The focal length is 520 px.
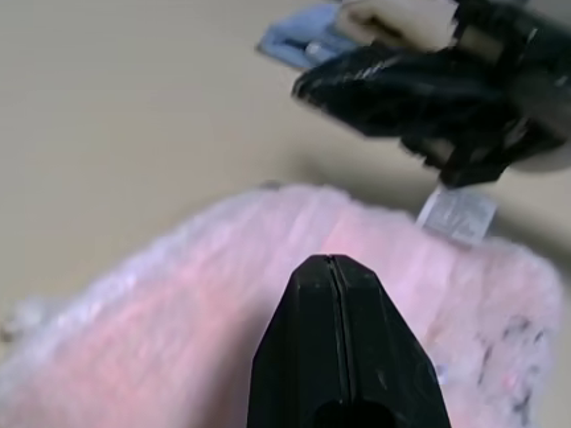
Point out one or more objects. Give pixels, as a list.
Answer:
- pink towel [134, 359]

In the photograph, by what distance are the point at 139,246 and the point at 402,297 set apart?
0.358 feet

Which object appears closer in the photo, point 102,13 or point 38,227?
point 38,227

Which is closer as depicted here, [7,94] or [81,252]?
[81,252]

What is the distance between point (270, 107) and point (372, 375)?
1.021 ft

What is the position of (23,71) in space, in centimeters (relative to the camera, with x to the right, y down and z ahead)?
(-15.5, -8.4, 30.4)

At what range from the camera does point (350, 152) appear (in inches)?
13.64

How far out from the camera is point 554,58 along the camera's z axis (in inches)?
7.43

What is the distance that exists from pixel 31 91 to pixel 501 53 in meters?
0.241

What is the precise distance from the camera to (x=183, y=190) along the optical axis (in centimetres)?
25.1

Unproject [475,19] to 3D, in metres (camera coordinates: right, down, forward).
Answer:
(0.069, -0.071, 0.191)

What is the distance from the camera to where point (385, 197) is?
0.309 m

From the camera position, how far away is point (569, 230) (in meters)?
0.349

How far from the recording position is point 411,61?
0.581 ft

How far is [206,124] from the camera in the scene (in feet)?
1.042

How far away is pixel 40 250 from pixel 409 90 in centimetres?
14.4

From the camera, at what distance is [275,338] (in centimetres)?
8.9

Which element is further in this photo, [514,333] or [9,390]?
[514,333]
